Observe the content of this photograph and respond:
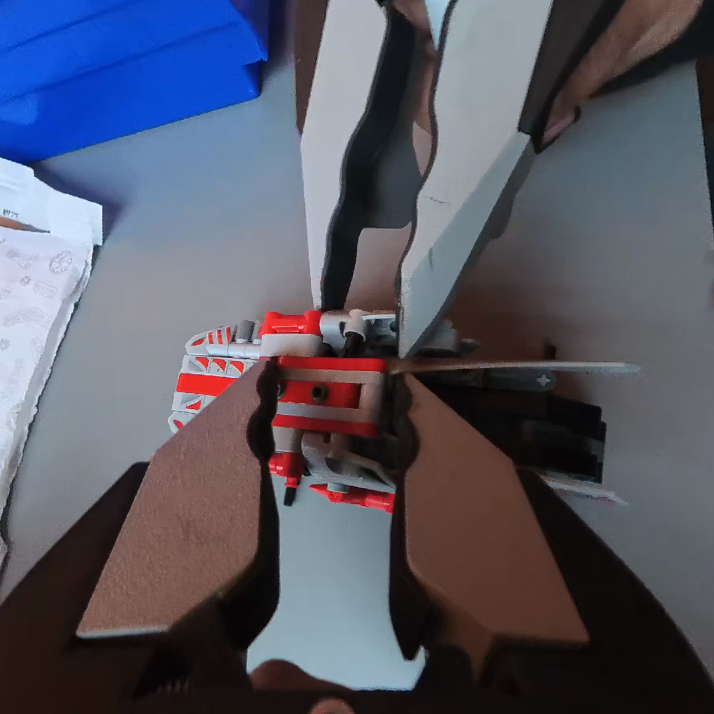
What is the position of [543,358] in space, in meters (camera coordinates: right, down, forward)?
(0.087, 0.004, 0.217)

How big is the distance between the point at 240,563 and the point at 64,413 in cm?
27.3

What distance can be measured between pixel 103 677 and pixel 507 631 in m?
0.055

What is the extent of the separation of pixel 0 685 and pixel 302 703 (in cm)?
3.9

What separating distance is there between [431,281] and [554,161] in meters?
0.156

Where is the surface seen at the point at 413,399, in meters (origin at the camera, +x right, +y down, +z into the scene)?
(0.014, 0.012, 0.116)

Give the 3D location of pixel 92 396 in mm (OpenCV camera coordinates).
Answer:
(-171, 28, 277)

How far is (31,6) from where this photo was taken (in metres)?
0.243

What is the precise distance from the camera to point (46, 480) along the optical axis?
267mm

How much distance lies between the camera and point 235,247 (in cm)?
28.4

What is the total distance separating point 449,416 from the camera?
109 mm

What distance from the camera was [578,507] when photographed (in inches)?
7.59

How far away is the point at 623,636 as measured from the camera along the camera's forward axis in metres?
0.060

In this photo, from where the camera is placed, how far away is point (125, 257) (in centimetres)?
30.5

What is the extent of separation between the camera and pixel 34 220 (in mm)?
337

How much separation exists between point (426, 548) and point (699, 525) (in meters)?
0.171

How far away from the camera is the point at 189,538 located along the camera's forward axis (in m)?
0.072
